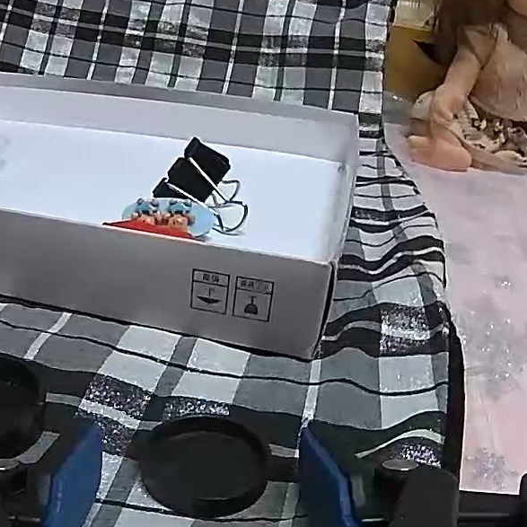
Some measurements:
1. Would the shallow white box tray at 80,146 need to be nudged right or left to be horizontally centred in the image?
Right
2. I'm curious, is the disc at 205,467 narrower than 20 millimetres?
No
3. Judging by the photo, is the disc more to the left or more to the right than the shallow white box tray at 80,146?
Right
